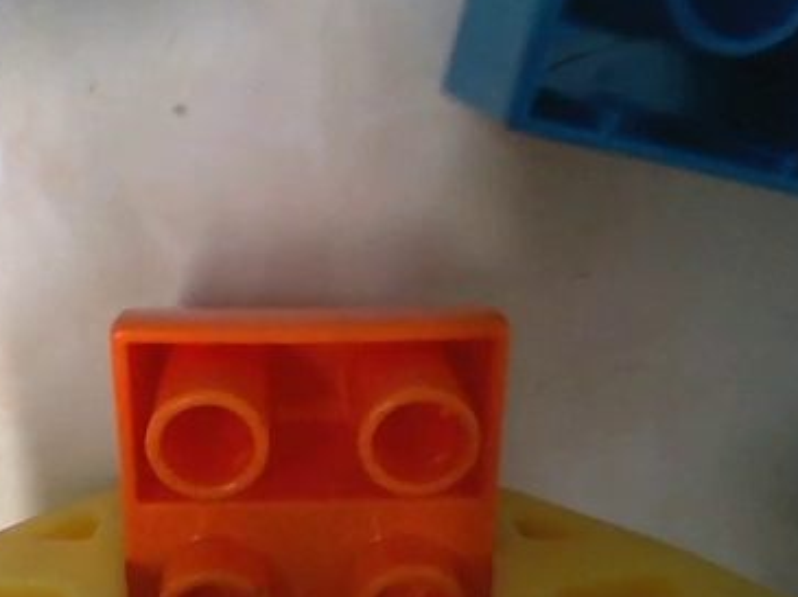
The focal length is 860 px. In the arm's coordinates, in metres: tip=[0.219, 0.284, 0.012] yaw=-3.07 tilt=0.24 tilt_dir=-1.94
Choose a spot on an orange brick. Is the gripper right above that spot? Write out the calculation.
Orange brick: at (311, 442)
Going straight down, the gripper lands at: (288, 535)
Gap right in the picture ~ 0.001 m
Gap up in the picture ~ 0.021 m
Picture right, in the arm's axes = (cos(yaw), sin(yaw)) = (cos(-3.07), sin(-3.07)) = (-0.997, -0.072)
Picture up, in the arm's axes = (-sin(yaw), cos(yaw)) = (0.072, -0.997)
Move = gap right * picture right + gap up * picture up = 0.001 * (-0.997, -0.072) + 0.021 * (0.072, -0.997) = (0.001, -0.021) m
Goal = tip + move = (0.219, 0.284) + (0.001, -0.021) = (0.220, 0.263) m
Distance to move = sqrt(0.001**2 + (-0.021)**2) = 0.021 m
Lined up (within 0.02 m)? 0.021 >= 0.02, so no
